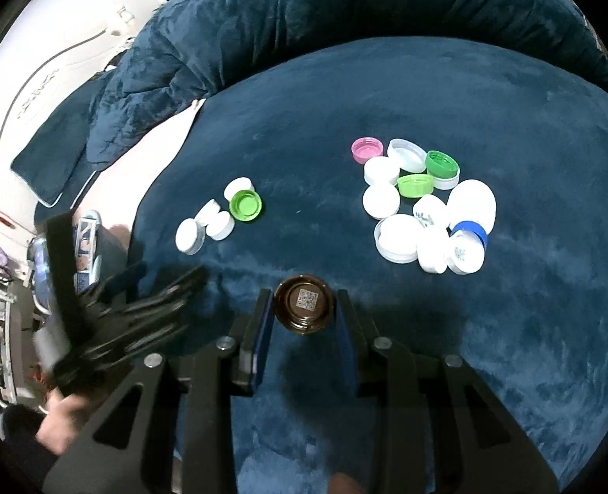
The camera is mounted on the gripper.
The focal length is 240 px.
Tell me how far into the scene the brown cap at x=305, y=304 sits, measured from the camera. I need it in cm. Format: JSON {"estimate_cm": 12.2}
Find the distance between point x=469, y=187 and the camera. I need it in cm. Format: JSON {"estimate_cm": 14.1}
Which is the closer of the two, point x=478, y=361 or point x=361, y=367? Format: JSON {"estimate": "point x=361, y=367"}
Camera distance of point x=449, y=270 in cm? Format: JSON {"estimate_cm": 15.0}
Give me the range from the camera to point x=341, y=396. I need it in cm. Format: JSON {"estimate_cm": 14.9}
